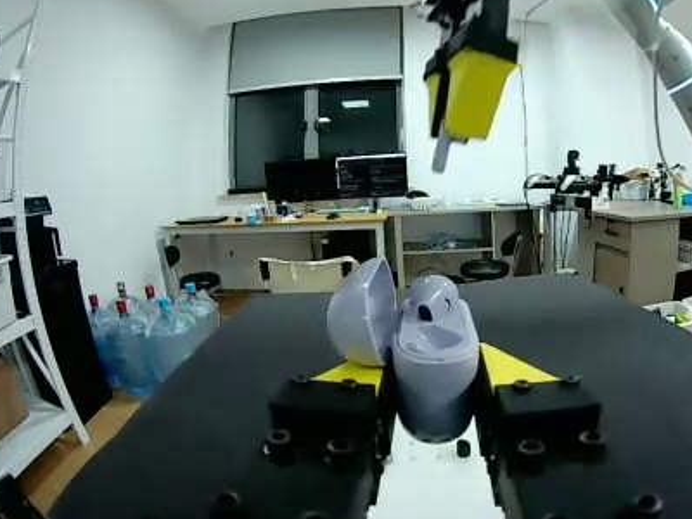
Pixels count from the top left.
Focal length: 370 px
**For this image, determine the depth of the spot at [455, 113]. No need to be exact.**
Roughly 14 centimetres from the viewpoint.

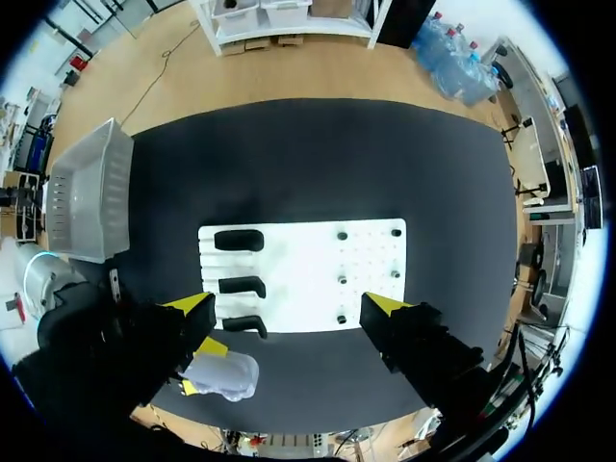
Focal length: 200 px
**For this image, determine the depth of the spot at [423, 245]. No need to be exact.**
Roughly 27 centimetres from the viewpoint.

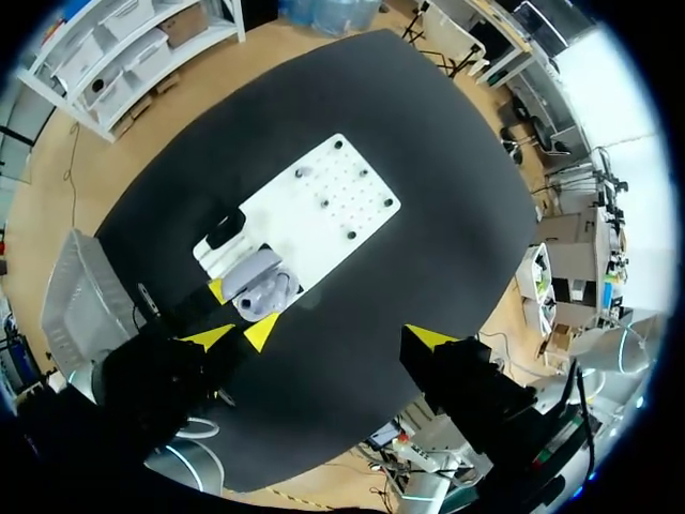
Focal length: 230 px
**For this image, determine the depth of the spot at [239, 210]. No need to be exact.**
Roughly 27 centimetres from the viewpoint.

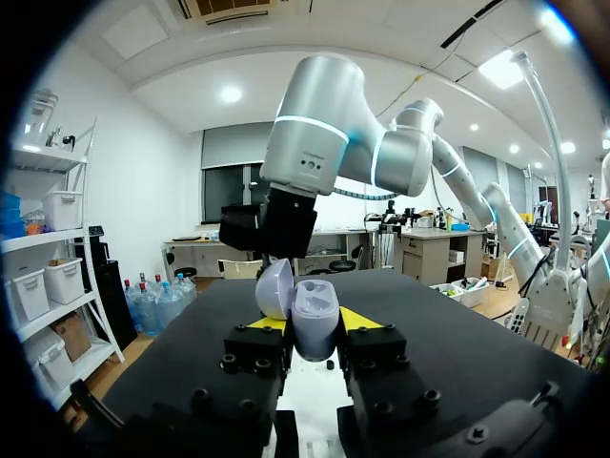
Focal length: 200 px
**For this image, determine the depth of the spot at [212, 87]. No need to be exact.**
Roughly 158 centimetres from the viewpoint.

